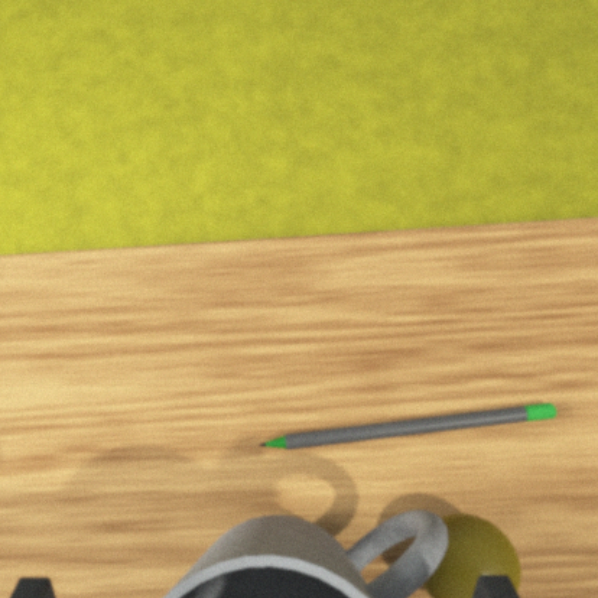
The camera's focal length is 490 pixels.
aligned with the ball within 4.1 cm? Answer: nope
By how much should the gripper move forward to bring its tips level with the pen? Answer: 11.4 cm
Suppose you drive the end effector forward by 2.2 cm. Would you still come up short of the ball? Answer: yep
How far ahead along the tool axis is the surface at 530,575 from the TCP? Answer: 7.4 cm
Along the approach vector, what's the offset from the TCP to the surface at 575,419? Answer: 11.9 cm
